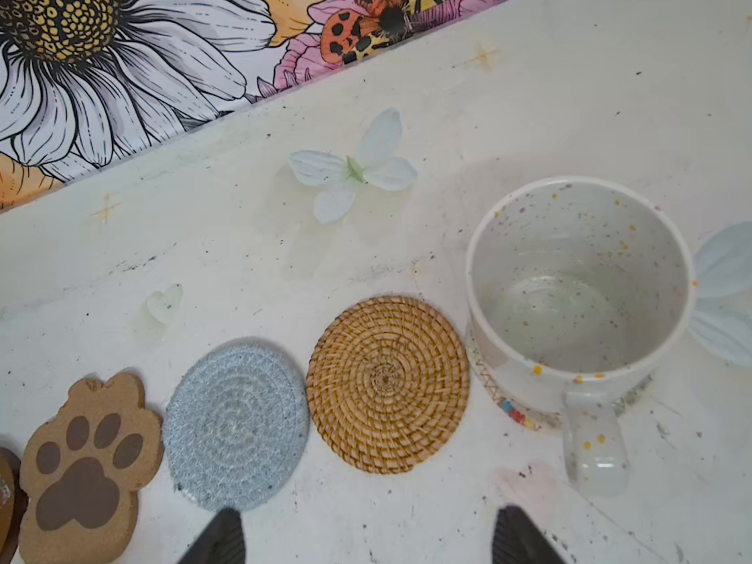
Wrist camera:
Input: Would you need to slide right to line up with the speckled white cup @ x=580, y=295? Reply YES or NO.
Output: YES.
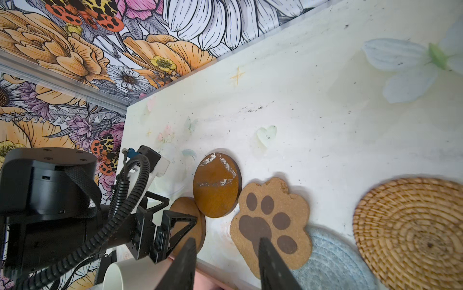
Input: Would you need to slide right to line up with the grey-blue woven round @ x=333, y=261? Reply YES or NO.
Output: YES.
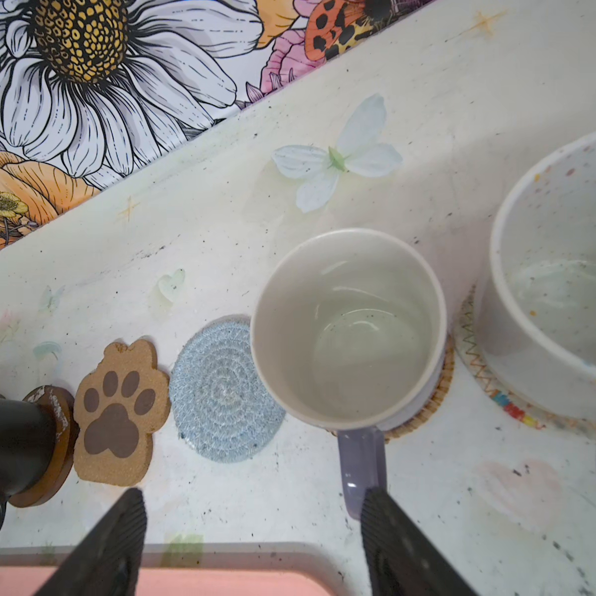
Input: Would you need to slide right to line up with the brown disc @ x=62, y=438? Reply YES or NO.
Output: NO.
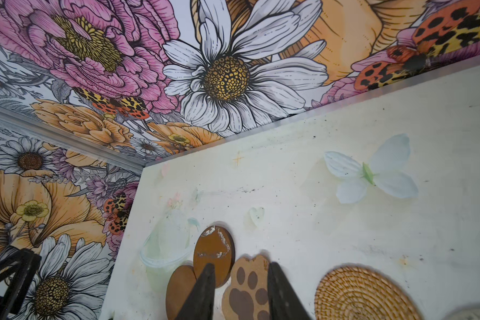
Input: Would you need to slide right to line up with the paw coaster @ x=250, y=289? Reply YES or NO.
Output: YES.
